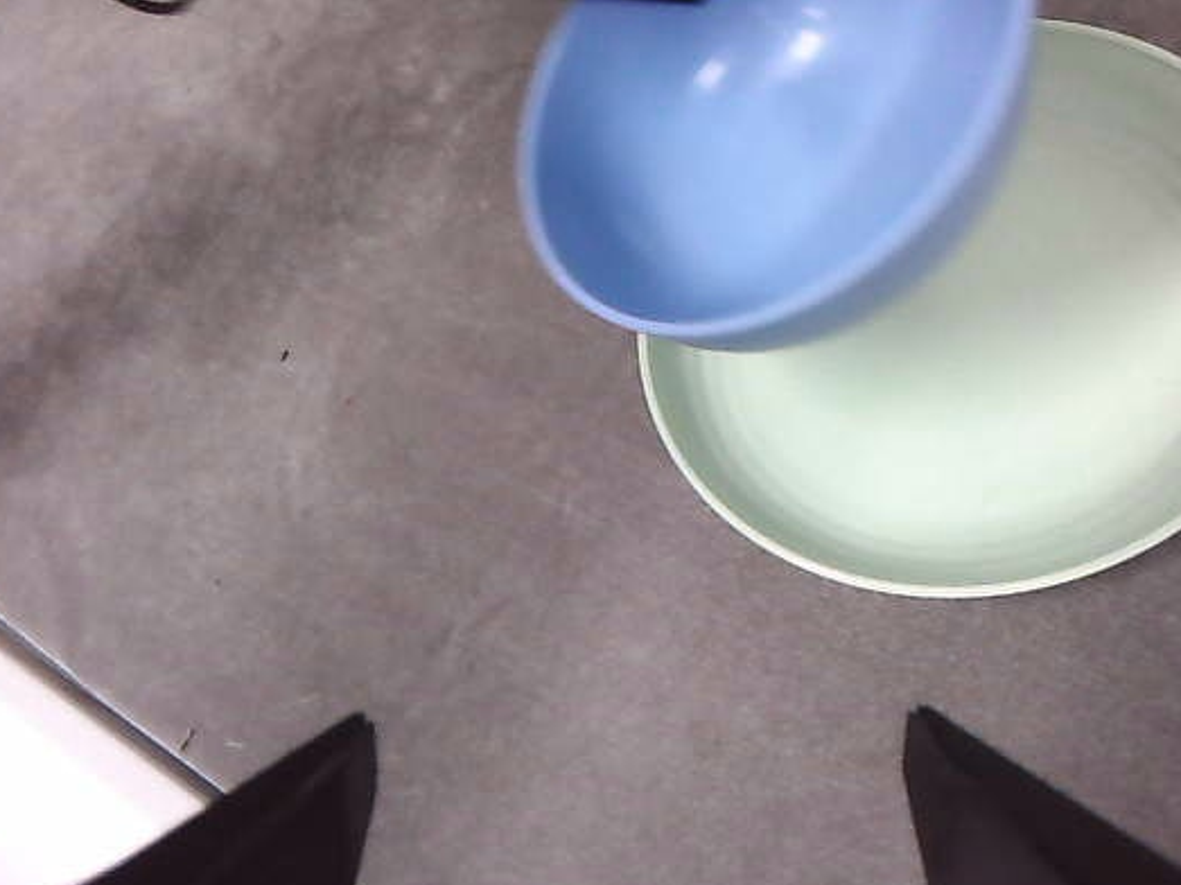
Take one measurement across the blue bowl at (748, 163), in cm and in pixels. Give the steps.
Real size ≈ 12.5 cm
Edge pixels: (520, 155), (1003, 155)
Size in the image = 1003 − 520 = 483 px
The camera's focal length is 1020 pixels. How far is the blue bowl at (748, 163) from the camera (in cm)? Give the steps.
Depth = focal length × real size / size in the image = 1020 × 12.5 / 483 = 26.4 cm
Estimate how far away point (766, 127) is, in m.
0.285
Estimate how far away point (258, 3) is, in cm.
51.2
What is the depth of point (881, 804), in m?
0.292
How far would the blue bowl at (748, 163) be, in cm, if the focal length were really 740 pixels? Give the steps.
Depth = focal length × real size / size in the image = 740 × 12.5 / 483 = 19.2 cm
